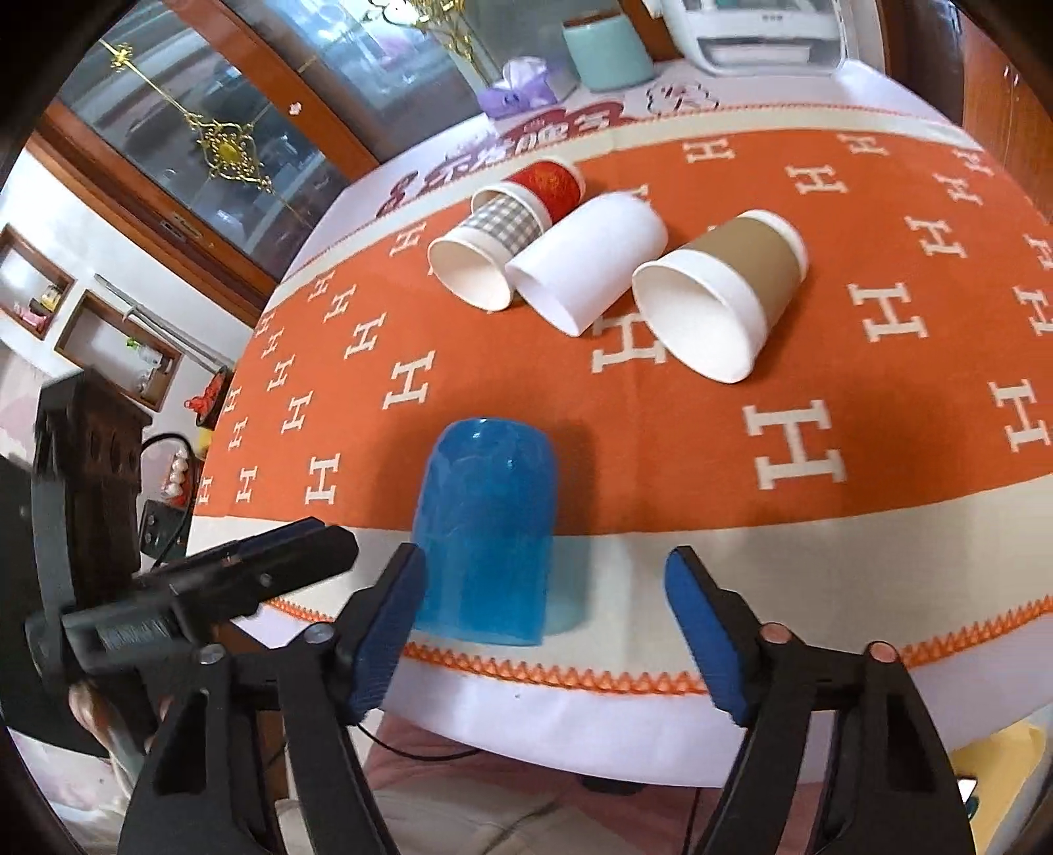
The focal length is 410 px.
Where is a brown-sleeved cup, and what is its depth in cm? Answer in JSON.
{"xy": [711, 321], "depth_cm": 19.1}
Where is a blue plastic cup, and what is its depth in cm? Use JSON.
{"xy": [484, 521], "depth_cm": 16.4}
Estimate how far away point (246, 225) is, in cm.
107.7
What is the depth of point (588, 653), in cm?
17.7
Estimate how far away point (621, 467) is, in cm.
20.6
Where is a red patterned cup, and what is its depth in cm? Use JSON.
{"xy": [550, 185], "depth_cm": 25.7}
